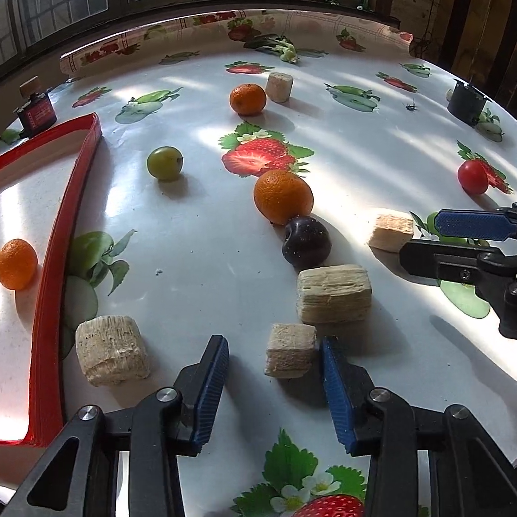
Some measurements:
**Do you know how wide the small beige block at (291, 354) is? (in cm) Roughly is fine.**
Approximately 2 centimeters.

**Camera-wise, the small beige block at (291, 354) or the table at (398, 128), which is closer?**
It looks like the small beige block is nearer.

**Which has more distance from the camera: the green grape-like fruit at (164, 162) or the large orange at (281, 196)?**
The green grape-like fruit lies farther out.

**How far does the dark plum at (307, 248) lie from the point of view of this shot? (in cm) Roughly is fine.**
I'd estimate 14 centimeters.

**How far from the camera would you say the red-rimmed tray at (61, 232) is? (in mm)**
It's 135 millimeters away.

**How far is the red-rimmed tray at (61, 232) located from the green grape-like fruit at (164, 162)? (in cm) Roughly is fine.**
Looks like 9 centimeters.

